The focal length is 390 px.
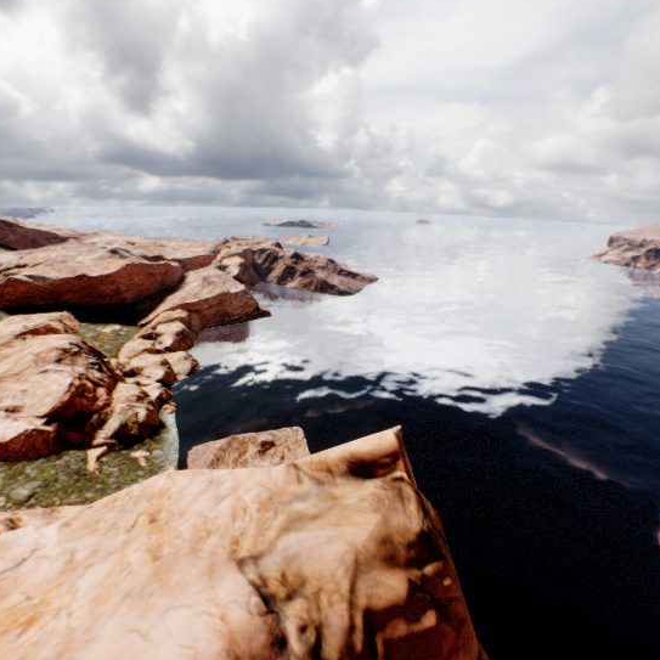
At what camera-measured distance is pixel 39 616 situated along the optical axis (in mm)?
7612

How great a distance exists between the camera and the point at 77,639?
7.28 metres

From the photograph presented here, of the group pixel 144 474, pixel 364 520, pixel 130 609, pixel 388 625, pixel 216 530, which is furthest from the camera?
pixel 144 474

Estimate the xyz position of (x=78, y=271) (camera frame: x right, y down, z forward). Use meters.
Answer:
(-51.12, -11.46, 78.11)

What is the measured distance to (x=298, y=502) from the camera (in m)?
11.5

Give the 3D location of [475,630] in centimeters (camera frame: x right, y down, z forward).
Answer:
(1022, 2122, 2642)

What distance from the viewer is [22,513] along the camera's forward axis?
25126mm

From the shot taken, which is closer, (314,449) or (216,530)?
(216,530)

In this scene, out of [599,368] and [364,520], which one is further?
[599,368]

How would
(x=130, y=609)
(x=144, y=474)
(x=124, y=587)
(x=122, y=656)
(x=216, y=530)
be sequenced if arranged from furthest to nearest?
1. (x=144, y=474)
2. (x=216, y=530)
3. (x=124, y=587)
4. (x=130, y=609)
5. (x=122, y=656)

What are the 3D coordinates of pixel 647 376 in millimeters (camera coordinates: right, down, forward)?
(54089, 8261, 67859)

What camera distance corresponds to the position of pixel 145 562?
30.5 feet

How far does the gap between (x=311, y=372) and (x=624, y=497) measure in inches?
1649

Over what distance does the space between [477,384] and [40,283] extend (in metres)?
77.8

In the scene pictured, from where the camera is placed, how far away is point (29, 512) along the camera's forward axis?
2583 centimetres

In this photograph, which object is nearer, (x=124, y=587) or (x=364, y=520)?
(x=124, y=587)

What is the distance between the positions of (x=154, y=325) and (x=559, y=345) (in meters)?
78.4

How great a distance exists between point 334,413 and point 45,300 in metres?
59.9

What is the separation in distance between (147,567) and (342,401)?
46.5 meters

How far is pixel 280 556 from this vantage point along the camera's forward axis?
32.3 ft

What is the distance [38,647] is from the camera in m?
6.93

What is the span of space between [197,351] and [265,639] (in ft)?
214

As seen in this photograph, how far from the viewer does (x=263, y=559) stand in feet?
31.8
